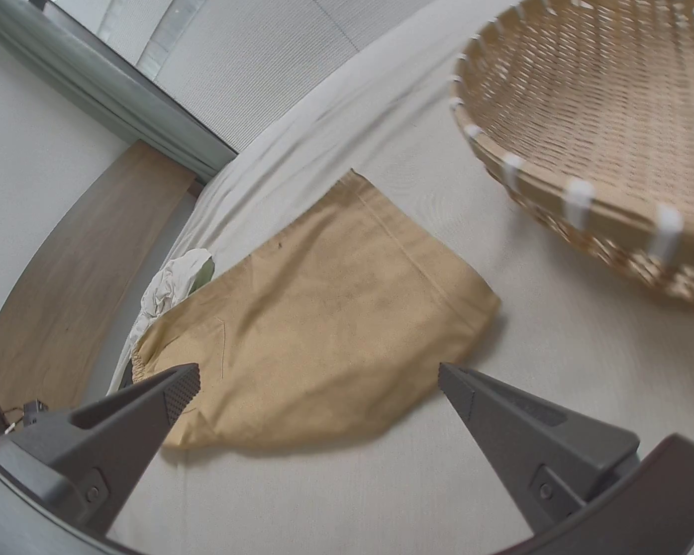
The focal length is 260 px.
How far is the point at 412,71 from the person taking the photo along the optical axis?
0.355m

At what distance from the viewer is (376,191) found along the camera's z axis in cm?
26.4

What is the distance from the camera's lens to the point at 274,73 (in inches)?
34.54

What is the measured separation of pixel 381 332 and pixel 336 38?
1152 millimetres

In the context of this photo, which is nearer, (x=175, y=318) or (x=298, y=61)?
(x=175, y=318)

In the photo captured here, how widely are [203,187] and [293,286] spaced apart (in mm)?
1324

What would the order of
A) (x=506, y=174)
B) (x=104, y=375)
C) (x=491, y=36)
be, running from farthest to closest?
(x=104, y=375) > (x=491, y=36) > (x=506, y=174)

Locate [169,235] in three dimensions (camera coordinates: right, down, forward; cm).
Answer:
(-84.2, -17.9, 104.2)

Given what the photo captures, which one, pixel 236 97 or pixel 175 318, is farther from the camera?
pixel 236 97

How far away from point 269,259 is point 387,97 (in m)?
0.322

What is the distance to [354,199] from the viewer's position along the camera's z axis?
0.280 m

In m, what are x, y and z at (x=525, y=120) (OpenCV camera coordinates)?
(0.143, -0.114, 0.156)

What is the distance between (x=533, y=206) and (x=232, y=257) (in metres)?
0.465

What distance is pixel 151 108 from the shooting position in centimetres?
83.3

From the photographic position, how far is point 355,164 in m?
0.322

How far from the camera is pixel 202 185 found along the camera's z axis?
125.2cm

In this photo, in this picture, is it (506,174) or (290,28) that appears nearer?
(506,174)

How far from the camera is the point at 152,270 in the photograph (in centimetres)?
92.8

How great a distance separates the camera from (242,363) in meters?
0.242

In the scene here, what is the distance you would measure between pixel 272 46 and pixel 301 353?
1196 millimetres

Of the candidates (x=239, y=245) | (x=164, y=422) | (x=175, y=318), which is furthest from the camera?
(x=239, y=245)

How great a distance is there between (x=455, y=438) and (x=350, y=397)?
0.068 m

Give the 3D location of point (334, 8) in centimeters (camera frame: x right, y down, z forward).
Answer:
(-1.9, -102.3, 67.0)
